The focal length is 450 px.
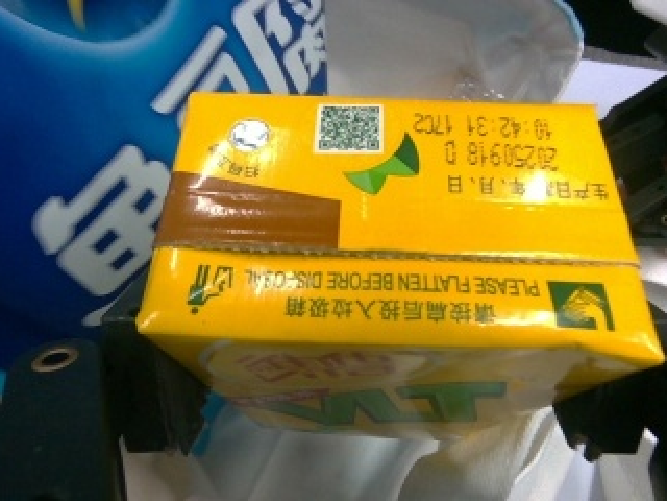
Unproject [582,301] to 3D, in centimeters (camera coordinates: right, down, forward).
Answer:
(3.5, 0.7, 6.4)

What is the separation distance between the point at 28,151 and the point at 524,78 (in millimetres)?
186

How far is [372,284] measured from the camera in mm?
65

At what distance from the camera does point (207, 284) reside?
0.213 feet

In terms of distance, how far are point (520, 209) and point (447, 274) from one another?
0.052 ft

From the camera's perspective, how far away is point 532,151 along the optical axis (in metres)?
0.073

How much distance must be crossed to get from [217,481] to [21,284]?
0.495 feet

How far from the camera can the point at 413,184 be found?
0.071 metres

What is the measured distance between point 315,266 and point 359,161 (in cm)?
1.9

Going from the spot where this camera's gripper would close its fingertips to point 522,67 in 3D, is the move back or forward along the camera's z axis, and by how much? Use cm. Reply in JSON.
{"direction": "forward", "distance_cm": 8.4}

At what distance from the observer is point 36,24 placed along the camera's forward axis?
7.9 cm

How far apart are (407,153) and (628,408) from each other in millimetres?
56

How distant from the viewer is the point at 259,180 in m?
0.071

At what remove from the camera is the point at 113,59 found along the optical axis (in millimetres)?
92

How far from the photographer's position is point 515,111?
7.6cm

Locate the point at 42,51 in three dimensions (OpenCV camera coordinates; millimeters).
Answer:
(-53, -36, 81)

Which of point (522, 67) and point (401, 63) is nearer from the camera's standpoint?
point (522, 67)

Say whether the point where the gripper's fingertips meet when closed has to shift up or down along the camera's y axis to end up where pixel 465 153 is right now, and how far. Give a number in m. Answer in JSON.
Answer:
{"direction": "up", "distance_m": 0.018}

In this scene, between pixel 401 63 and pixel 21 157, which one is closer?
pixel 21 157

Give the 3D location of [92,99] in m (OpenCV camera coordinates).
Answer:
(-0.049, -0.031, 0.090)

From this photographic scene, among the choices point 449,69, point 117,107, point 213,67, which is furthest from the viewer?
point 449,69

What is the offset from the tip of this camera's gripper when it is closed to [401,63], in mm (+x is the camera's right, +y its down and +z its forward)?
(28, -99, 123)

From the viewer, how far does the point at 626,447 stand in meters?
0.079

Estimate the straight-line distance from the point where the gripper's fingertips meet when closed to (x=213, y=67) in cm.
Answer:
6.2

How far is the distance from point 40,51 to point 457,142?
3.00 inches

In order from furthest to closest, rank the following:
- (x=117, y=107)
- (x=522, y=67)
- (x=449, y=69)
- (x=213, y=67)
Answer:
1. (x=449, y=69)
2. (x=522, y=67)
3. (x=213, y=67)
4. (x=117, y=107)

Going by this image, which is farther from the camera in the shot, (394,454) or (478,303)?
(394,454)
